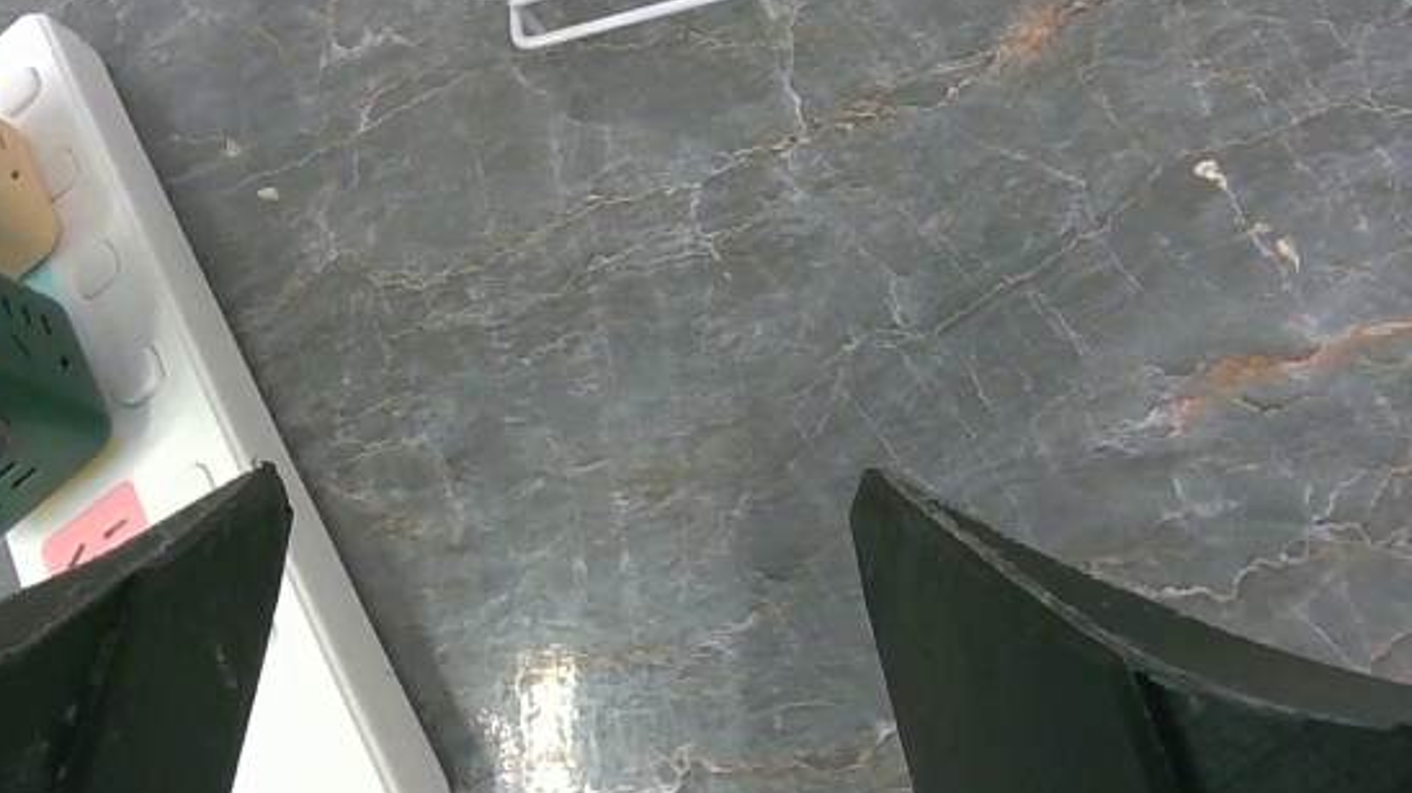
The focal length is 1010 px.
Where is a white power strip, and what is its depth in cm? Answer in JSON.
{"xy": [338, 786], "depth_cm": 23.0}
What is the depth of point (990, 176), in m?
0.251
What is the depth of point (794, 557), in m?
0.241
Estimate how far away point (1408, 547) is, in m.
0.202
